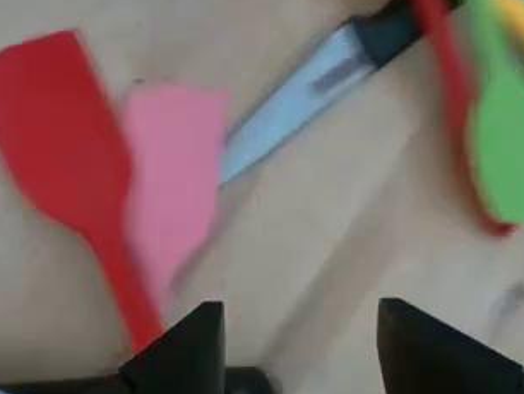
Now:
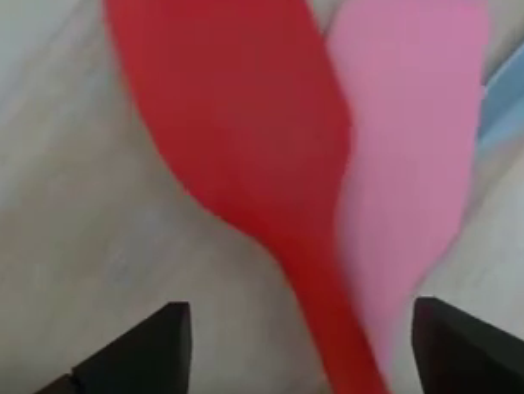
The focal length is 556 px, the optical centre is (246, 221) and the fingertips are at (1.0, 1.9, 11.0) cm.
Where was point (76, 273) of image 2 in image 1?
out of view
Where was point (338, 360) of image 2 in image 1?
[128, 304]
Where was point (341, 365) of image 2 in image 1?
[130, 307]
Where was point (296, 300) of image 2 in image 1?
[101, 267]
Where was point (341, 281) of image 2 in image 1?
[131, 256]
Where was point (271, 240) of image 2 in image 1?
[84, 230]
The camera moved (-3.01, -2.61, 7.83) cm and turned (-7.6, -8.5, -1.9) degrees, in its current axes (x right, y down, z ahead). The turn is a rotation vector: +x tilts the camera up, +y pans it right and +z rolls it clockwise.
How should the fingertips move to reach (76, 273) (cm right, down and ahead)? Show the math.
Same point in image 1: out of view, so can't triangulate
Depth ≈ 11.3 cm
Right of the camera = (x - centre x) · depth / focal length = (76 - 246) · 11.3 / 556 = -3.5 cm
Down from the camera = (y - centre y) · depth / focal length = (273 - 221) · 11.3 / 556 = 1.1 cm
From the fingertips = (right, down, depth) - fingertips = (-3.5, 1.1, 11.3) - (1.0, 1.9, 11.0) = (-4.5, -0.8, 0.3) cm
Between the fingers? maybe
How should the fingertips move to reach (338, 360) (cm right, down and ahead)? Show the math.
Same point in image 1: (128, 304)
Lens distortion: small
Corrected for the turn = (128, 304) rotated by (7.6, 8.5, 1.9) degrees = (212, 226)
Shift in y = 226 - 360 = -134 px
Pixels from centre = 226 - 221 = 5 px
Depth = (focal length · move down - pixels from centre · move ahead) / shift = (556 · (-2.61) - 5 · 7.83) / (-134) = (-1451.16 - 39.15) / (-134) = -1490.31 / (-134) = 11.1 cm
Right of the camera = (x - centre x) · depth / focal length = (338 - 246) · 11.1 / 556 = 1.8 cm
Down from the camera = (y - centre y) · depth / focal length = (360 - 221) · 11.1 / 556 = 2.8 cm
From the fingertips = (right, down, depth) - fingertips = (1.8, 2.8, 11.1) - (1.0, 1.9, 11.0) = (0.8, 0.9, 0.1) cm
Between the fingers? yes
